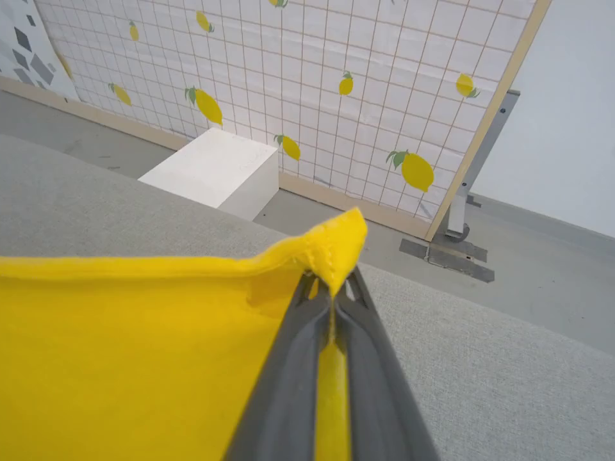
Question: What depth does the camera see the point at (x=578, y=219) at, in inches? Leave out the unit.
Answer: 31.7

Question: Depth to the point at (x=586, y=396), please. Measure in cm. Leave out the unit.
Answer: 26.4

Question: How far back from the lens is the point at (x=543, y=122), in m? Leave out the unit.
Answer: 0.698

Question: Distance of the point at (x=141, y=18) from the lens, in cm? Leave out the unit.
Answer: 78.1

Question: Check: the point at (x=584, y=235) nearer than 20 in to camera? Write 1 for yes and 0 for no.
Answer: 0

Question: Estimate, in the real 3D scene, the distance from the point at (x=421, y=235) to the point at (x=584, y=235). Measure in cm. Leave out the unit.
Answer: 44.8

